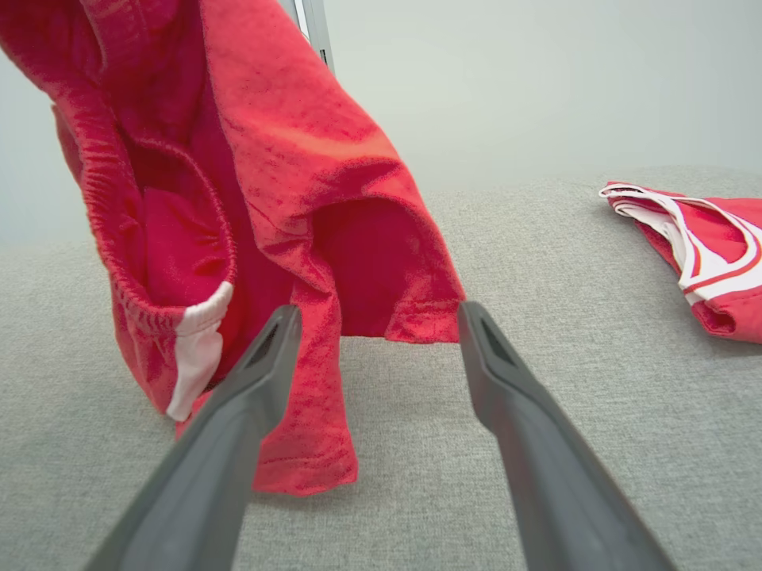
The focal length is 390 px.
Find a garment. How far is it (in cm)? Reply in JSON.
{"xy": [269, 182], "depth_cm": 13.2}
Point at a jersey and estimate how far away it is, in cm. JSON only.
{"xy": [754, 262], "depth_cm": 21.4}
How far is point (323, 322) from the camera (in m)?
0.148
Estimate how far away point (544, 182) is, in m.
0.404
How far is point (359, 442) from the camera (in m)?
0.191
